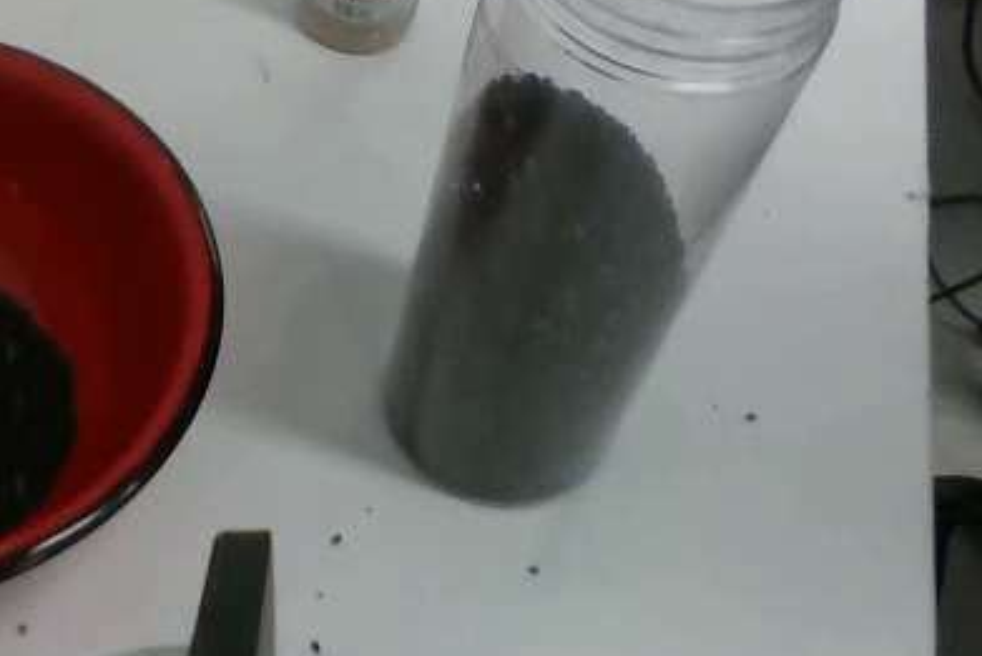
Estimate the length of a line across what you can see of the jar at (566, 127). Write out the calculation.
Actual size ≈ 5.8 cm
Endpoints: (461, 89), (739, 191)
Apparent size = sqrt((739 - 461)^2 + (191 - 89)^2) = 296 px
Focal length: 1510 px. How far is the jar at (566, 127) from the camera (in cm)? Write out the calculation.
Depth = focal length * actual size / apparent size = 1510 * 5.8 / 296 = 29.6 cm
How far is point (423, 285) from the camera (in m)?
0.360
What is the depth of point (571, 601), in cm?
38.7
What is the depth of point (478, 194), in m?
0.313
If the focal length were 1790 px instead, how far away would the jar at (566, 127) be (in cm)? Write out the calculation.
Depth = focal length * actual size / apparent size = 1790 * 5.8 / 296 = 35.1 cm
